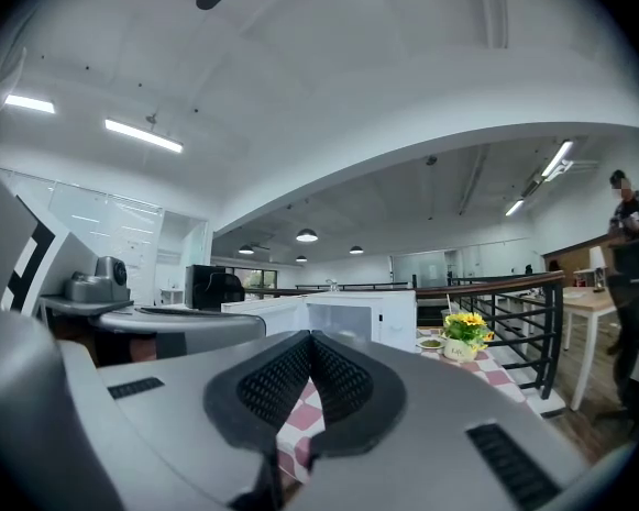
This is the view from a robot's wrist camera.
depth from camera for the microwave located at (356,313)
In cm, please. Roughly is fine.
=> 80 centimetres
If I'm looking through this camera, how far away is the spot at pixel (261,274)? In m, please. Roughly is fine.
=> 5.67 metres
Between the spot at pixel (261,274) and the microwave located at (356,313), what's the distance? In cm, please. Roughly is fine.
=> 537 centimetres
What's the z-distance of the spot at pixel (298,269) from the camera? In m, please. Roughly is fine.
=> 6.05 metres
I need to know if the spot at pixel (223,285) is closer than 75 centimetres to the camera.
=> no
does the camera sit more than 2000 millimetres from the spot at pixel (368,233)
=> yes
